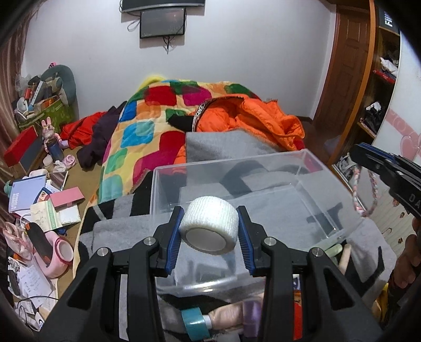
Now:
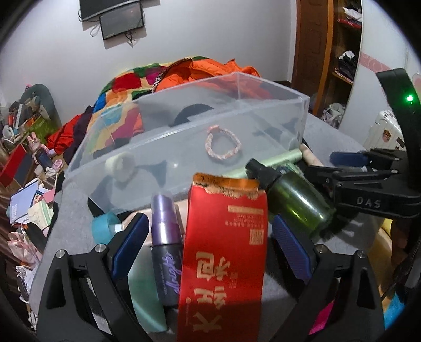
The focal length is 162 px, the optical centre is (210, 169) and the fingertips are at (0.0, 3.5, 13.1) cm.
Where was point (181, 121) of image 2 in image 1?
[238, 182]
